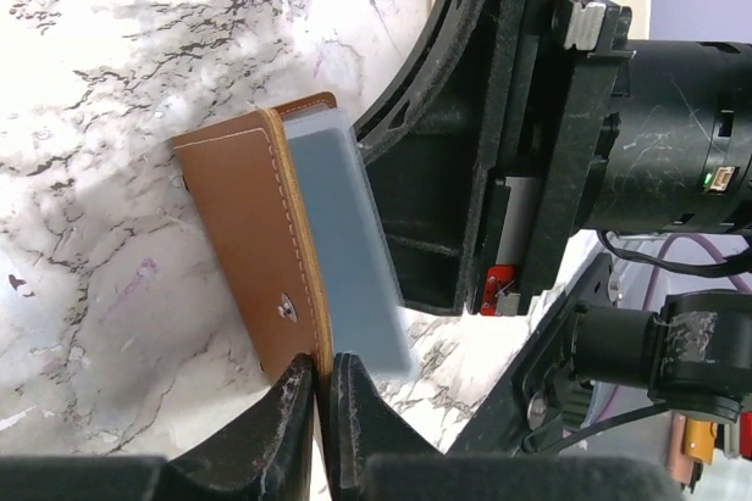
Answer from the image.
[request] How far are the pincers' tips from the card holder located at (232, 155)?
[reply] 6.3 cm.
